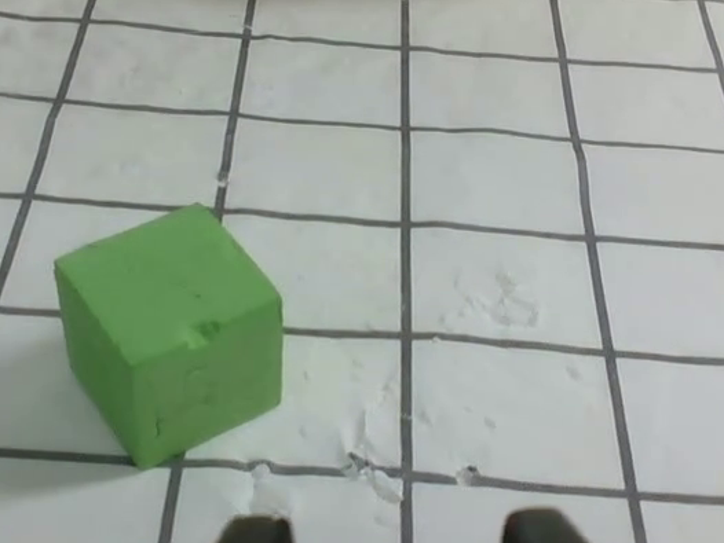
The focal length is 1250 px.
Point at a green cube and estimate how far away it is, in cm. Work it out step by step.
Location: (169, 300)
Endpoints: (126, 231), (223, 430)
Size in pixels = sqrt((223 - 126)^2 + (430 - 231)^2) = 221 px
Real size ≈ 4.6 cm
Depth = focal length * real size / size in pixels = 1250 * 4.6 / 221 = 26.0 cm
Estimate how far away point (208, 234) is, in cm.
25.8
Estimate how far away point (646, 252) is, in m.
0.316
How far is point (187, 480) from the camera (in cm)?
25.8
